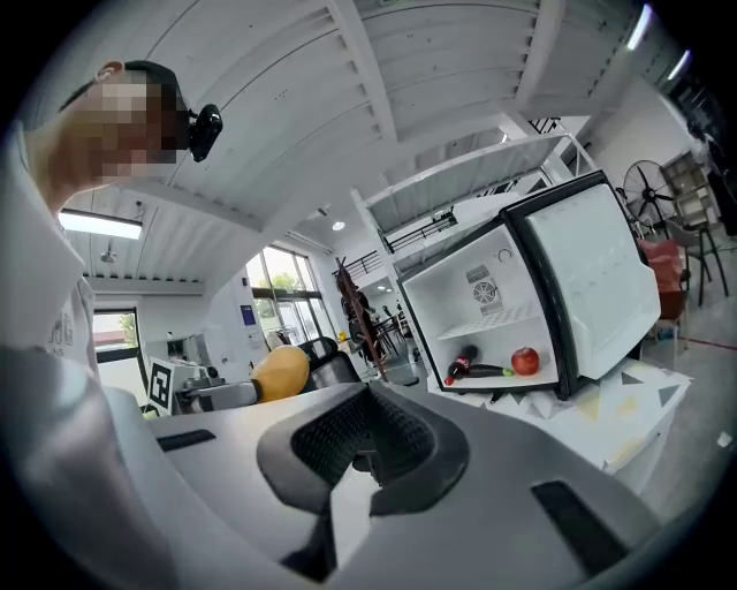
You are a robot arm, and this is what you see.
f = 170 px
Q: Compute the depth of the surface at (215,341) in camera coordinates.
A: 237.5 centimeters
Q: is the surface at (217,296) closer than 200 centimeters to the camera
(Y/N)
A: N
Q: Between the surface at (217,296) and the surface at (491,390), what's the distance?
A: 400.6 centimeters
